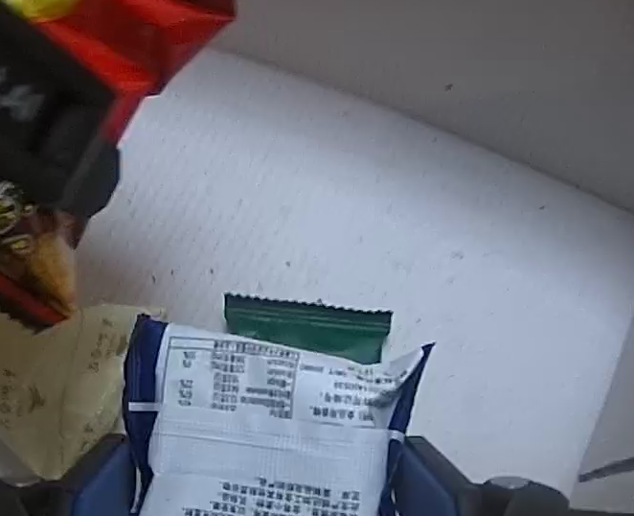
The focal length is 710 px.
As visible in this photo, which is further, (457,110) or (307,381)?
(457,110)

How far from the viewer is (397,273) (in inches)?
9.60

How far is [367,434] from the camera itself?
0.423 ft

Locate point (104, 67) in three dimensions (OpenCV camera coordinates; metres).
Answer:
(-0.047, -0.043, 0.151)

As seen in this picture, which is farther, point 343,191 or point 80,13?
point 343,191

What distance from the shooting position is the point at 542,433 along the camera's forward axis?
0.224 m

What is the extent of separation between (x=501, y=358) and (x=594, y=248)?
2.18 inches

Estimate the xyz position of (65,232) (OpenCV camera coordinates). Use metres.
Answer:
(-0.056, -0.006, 0.153)

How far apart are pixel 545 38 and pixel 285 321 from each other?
0.120 m

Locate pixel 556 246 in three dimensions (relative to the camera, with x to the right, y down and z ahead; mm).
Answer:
(86, -5, 247)

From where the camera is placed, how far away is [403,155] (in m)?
0.260

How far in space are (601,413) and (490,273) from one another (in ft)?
0.204

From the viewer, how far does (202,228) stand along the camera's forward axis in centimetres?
25.1

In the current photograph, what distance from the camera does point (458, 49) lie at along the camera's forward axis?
0.222 m

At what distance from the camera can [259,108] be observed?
268mm

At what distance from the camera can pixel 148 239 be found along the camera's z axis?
24.9 cm

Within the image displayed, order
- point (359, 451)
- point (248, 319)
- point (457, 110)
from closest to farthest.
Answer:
point (359, 451), point (248, 319), point (457, 110)

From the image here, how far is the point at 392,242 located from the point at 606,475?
0.107 m

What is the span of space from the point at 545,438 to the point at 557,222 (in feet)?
0.255

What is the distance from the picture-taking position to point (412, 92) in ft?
0.828

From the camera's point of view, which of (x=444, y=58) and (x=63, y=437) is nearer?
(x=63, y=437)

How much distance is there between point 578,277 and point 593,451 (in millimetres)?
62

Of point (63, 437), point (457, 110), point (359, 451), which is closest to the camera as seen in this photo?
point (359, 451)
